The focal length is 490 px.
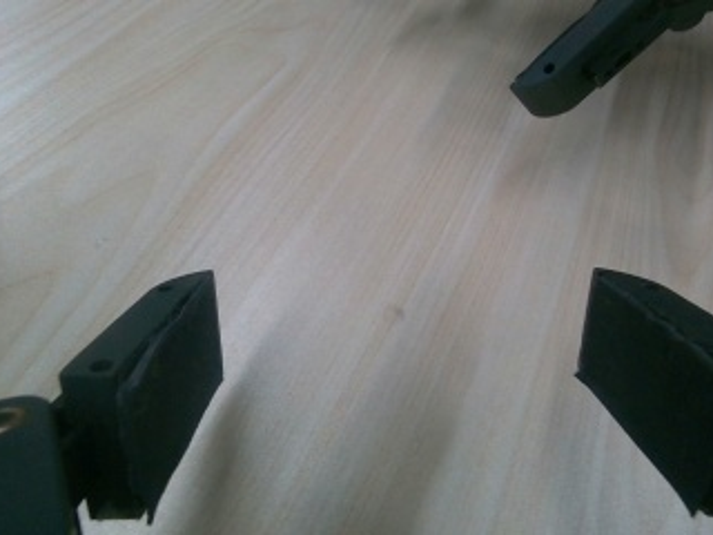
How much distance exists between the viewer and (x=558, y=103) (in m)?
0.144

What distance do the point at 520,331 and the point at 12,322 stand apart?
13.8cm

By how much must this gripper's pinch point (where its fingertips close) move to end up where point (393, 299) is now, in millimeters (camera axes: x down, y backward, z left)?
(2, -28, -2)

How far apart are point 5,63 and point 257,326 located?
13.3 centimetres

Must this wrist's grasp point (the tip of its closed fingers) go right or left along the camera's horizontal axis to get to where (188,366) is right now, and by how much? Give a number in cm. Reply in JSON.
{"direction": "left", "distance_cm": 3.8}

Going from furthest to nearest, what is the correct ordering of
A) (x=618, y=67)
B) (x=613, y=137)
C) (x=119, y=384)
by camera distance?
(x=613, y=137), (x=618, y=67), (x=119, y=384)

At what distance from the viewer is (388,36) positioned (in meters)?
0.205

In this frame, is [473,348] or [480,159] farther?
[480,159]

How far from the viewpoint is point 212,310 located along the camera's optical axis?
93mm

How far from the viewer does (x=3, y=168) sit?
5.70 inches

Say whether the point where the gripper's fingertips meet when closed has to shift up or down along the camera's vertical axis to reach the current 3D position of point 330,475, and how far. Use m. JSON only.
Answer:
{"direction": "down", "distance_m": 0.042}

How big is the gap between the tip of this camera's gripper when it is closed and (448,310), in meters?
0.034

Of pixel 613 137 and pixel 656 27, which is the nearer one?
pixel 656 27

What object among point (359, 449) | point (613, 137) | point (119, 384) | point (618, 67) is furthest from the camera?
point (613, 137)

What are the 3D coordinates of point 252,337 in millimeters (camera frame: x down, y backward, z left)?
(19, -129, 28)

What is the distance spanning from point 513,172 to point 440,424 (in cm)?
9.7

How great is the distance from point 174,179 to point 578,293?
5.20 inches

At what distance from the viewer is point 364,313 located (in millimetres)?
138

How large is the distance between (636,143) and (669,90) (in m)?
0.047

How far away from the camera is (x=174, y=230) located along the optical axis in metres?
0.142

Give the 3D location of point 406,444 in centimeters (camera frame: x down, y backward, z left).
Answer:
(4.4, -12.1, -1.3)

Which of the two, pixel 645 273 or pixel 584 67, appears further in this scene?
pixel 645 273

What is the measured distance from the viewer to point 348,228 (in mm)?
152

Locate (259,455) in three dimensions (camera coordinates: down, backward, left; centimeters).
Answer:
(4.5, -11.5, 2.3)

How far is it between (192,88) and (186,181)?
0.142ft

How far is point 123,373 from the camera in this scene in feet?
0.212

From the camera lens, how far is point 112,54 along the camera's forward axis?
0.577 ft
